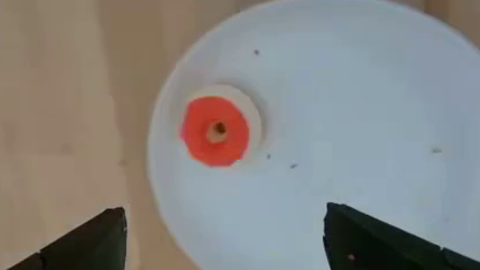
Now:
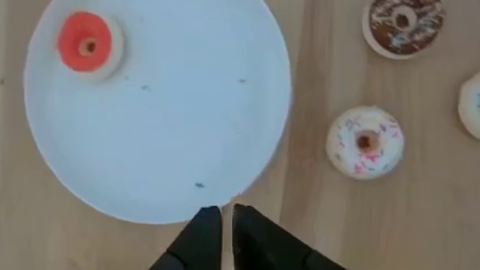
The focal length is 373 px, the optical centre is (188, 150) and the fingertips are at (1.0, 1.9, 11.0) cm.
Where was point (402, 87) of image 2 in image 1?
out of view
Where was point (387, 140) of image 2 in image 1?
out of view
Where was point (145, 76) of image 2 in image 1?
[292, 152]
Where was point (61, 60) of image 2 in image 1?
[188, 152]
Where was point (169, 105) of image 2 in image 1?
[327, 185]
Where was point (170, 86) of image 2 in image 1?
[326, 163]
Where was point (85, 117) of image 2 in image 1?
[225, 208]
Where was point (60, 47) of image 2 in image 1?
[185, 138]
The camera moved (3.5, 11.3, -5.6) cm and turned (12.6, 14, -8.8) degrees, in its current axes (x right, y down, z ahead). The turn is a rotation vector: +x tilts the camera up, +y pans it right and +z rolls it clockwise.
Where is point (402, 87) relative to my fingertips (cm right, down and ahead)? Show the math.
Same point in image 1: out of view, so can't triangulate
Depth ~ 26.2 cm
Right of the camera ~ 15.2 cm
Down from the camera ~ -4.4 cm
From the fingertips = (right, down, depth) - fingertips = (15.2, -4.4, 26.2) - (1.0, 1.9, 11.0) = (14.2, -6.3, 15.2) cm
Between the fingers? no
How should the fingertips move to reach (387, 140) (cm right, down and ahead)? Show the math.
Same point in image 1: out of view, so can't triangulate
Depth ~ 25.3 cm
Right of the camera = (x - centre x) * depth / focal length = (387 - 188) * 25.3 / 373 = 13.5 cm
Down from the camera = (y - centre y) * depth / focal length = (140 - 150) * 25.3 / 373 = -0.7 cm
From the fingertips = (right, down, depth) - fingertips = (13.5, -0.7, 25.3) - (1.0, 1.9, 11.0) = (12.5, -2.6, 14.3) cm
Between the fingers? no
